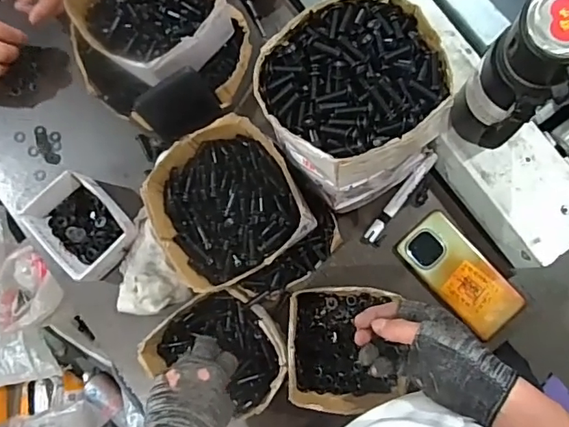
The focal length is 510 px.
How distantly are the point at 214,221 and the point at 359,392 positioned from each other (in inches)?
11.09

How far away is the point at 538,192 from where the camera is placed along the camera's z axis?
0.600m

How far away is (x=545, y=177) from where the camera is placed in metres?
0.600

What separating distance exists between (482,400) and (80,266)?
19.61 inches

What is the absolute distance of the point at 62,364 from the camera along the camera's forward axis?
1293mm

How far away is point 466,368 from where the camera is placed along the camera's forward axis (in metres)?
0.445

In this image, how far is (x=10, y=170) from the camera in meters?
0.735

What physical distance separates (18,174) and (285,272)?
1.338 ft

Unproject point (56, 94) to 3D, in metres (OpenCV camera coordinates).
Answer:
(-0.322, -0.169, 0.753)

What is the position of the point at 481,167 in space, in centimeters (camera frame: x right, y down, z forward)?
(23.8, -5.5, 60.8)

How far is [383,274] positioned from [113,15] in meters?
0.458

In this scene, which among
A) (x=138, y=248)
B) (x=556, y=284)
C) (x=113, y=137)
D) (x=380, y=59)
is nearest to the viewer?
(x=380, y=59)

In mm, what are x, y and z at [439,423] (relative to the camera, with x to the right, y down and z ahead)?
(145, 196, 471)

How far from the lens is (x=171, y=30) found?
613mm

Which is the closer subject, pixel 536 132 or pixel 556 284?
pixel 536 132

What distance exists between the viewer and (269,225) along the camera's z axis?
1.808ft

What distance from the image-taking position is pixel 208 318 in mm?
636

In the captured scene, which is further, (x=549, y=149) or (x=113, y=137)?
(x=113, y=137)

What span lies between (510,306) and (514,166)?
17.6 centimetres

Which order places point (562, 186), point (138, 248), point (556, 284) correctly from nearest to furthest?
point (562, 186) < point (138, 248) < point (556, 284)

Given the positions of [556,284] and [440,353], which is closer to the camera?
[440,353]

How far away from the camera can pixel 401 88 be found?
43.6cm

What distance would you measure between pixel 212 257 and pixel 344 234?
19.5 centimetres
